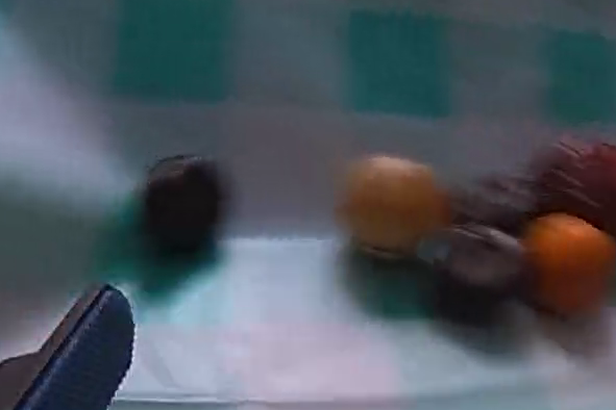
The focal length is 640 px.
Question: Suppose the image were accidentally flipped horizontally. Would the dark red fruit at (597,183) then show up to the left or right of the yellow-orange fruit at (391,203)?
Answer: left

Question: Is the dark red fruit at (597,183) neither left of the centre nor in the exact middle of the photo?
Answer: yes

